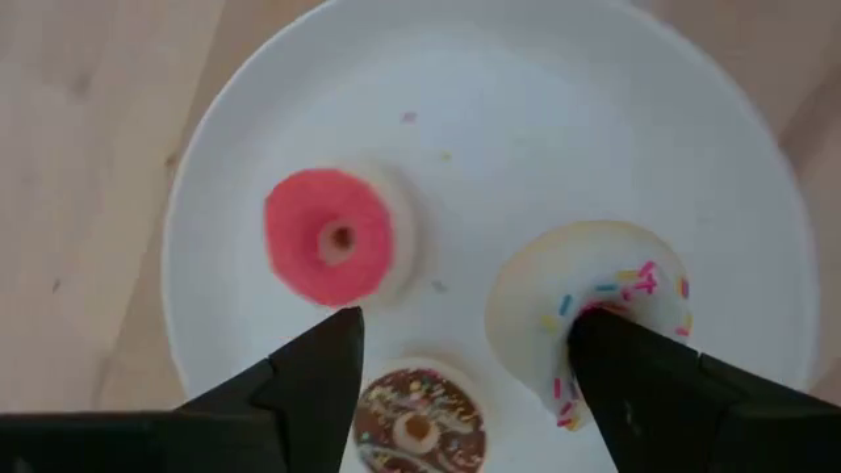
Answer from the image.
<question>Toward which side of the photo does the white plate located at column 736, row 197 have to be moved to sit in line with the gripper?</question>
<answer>left</answer>
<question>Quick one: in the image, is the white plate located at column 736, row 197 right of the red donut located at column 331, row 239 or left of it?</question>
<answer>right</answer>
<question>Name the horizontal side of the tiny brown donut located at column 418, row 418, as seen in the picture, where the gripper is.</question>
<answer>right</answer>
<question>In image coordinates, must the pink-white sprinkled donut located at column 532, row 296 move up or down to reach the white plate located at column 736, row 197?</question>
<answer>up</answer>
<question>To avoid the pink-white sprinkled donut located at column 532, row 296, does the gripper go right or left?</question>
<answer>left</answer>
